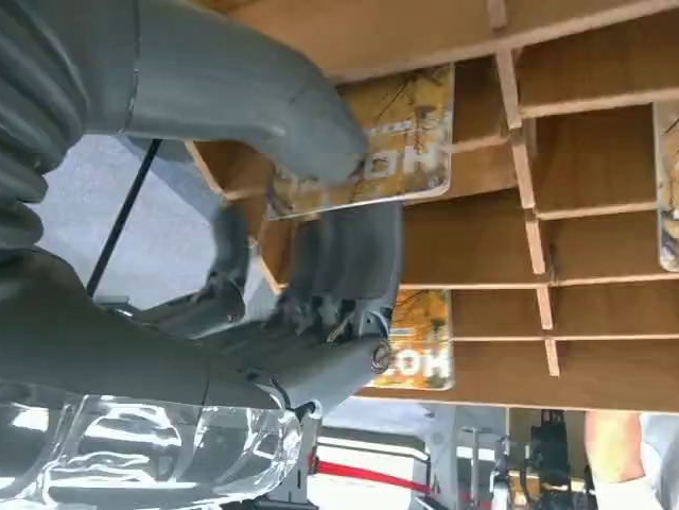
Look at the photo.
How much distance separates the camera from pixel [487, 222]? About 164 millimeters.
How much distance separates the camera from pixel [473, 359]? About 193 millimeters.
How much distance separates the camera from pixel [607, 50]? About 115 millimeters.
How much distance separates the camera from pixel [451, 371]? About 176 millimeters.
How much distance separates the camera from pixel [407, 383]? About 182 millimeters.
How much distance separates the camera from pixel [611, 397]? About 164 millimeters.
